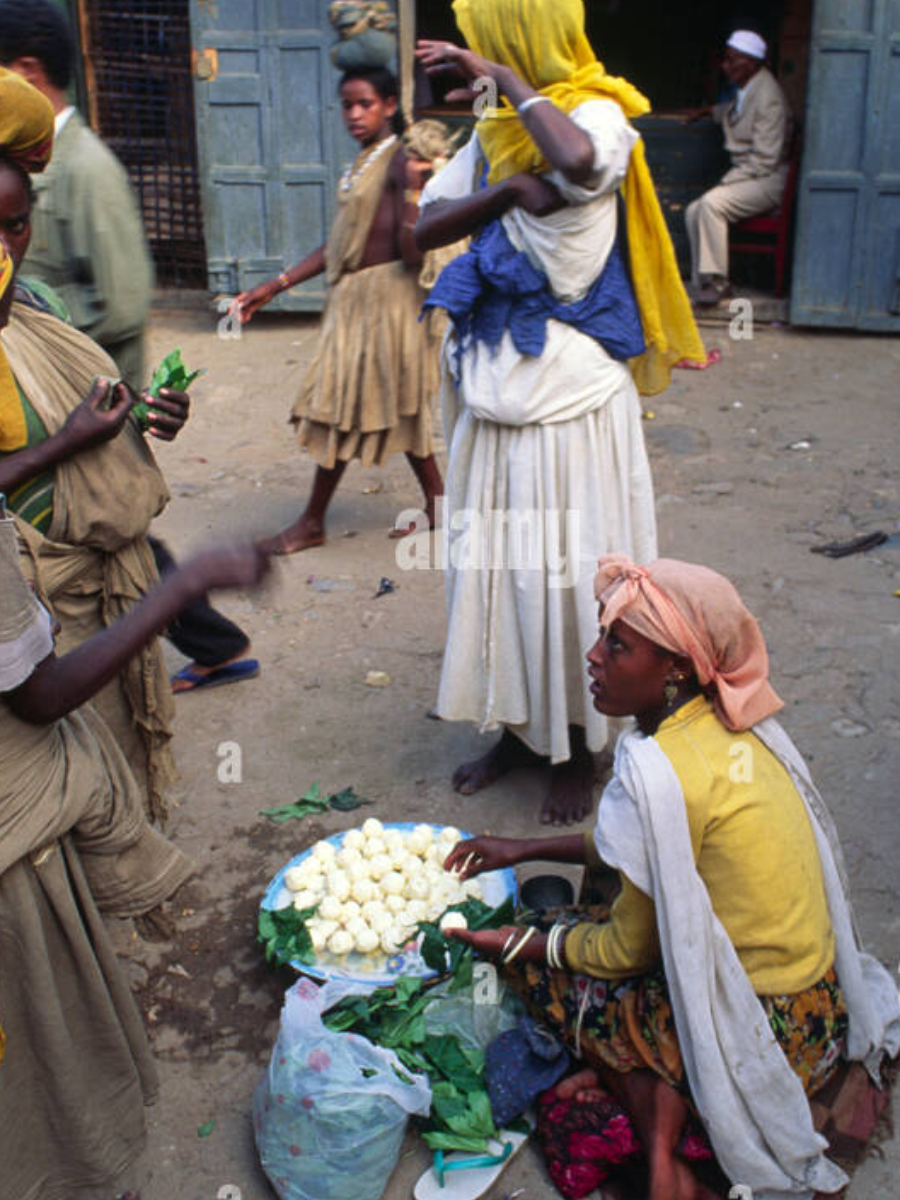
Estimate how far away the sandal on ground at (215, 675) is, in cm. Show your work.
Endpoints: (170, 681), (259, 666)
Real size ≈ 33.0 cm
Apparent size = sqrt((259 - 170)^2 + (681 - 666)^2) = 90 px
Focal length ≈ 1330 px
Depth = focal length * real size / apparent size = 1330 * 33.0 / 90 = 487.7 cm
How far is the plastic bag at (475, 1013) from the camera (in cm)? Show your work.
Endpoints: (425, 1034), (498, 977)
Real size ≈ 20.4 cm
Apparent size = sqrt((498 - 425)^2 + (1034 - 977)^2) = 93 px
Depth = focal length * real size / apparent size = 1330 * 20.4 / 93 = 291.7 cm
